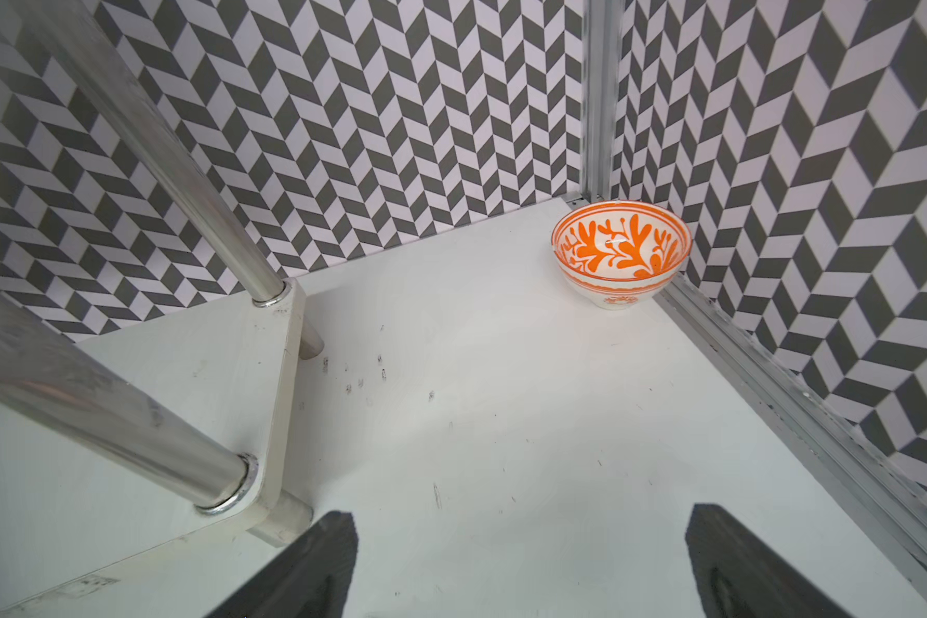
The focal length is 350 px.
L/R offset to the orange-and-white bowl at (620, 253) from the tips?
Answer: Right 11.7 centimetres
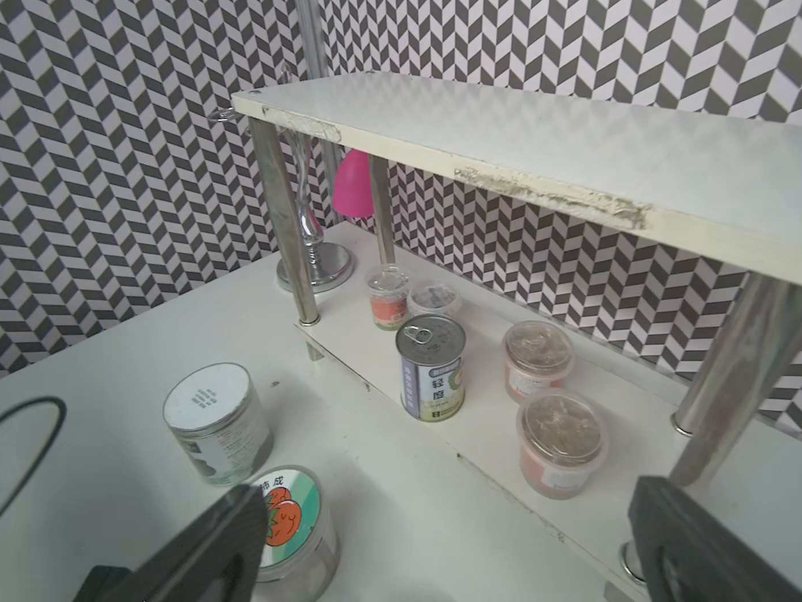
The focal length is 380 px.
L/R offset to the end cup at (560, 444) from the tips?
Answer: Right 11.1 centimetres
